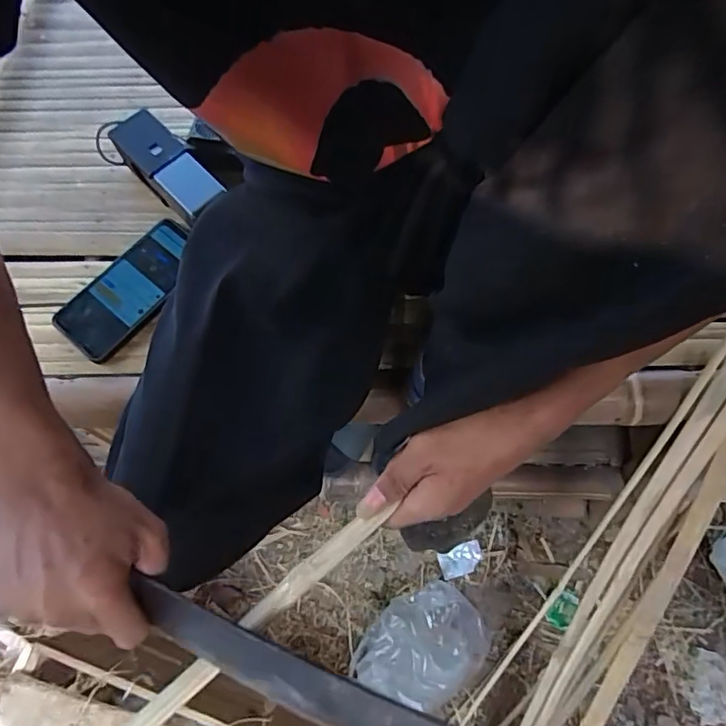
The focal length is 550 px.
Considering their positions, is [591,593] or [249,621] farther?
[591,593]

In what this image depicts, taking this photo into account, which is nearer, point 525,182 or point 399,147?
point 525,182

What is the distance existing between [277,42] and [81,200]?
486 millimetres

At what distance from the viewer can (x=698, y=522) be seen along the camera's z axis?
1.948ft

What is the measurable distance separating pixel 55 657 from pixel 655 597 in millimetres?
774

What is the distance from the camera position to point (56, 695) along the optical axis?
701mm

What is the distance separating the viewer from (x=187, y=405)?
1.545 ft

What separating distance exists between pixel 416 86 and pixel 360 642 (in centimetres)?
100.0

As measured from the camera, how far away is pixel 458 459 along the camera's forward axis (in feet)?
1.066

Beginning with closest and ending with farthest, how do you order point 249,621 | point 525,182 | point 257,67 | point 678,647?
1. point 525,182
2. point 257,67
3. point 249,621
4. point 678,647

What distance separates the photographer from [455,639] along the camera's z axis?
3.254 ft

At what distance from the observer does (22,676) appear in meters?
0.712

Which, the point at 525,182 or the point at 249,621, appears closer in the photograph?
the point at 525,182

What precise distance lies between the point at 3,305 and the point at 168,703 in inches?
10.43

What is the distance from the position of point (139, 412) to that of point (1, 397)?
0.590 feet

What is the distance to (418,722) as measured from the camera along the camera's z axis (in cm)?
28.6

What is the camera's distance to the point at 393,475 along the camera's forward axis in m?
0.351

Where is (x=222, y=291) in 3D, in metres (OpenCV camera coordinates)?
(-0.120, -0.061, 0.466)

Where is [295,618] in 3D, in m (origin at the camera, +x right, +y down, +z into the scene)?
(-0.135, 0.509, 1.086)

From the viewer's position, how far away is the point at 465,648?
1.003 metres

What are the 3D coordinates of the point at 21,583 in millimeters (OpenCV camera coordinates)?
(-199, 129, 318)

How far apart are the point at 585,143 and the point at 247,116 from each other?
0.628 ft

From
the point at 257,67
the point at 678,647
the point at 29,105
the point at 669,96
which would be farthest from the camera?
the point at 678,647
